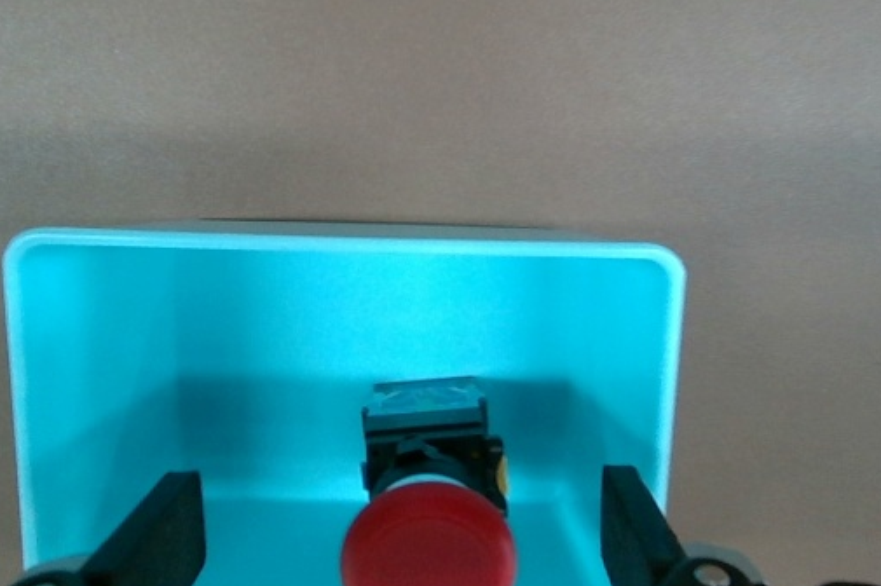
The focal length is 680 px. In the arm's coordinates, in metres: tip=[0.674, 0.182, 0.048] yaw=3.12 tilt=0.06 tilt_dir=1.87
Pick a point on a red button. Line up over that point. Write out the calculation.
Red button: at (430, 553)
Spot straight below the gripper: (406, 484)
Offset right in the image ≈ 0.006 m
Offset up in the image ≈ -0.002 m
Image right, in the arm's axes = (cos(yaw), sin(yaw)) = (cos(3.12), sin(3.12)) = (-1.000, 0.022)
Image up, in the arm's axes = (-sin(yaw), cos(yaw)) = (-0.022, -1.000)
Move = offset right · image right + offset up · image up = 0.006 · (-1.000, 0.022) + (-0.002) · (-0.022, -1.000) = (-0.006, 0.002) m
Goal = tip + move = (0.674, 0.182) + (-0.006, 0.002) = (0.668, 0.184) m
Distance to move = √((-0.006)² + 0.002²) = 0.006 m
Lined up before moving (within 0.02 m)? 0.006 < 0.02, so yes
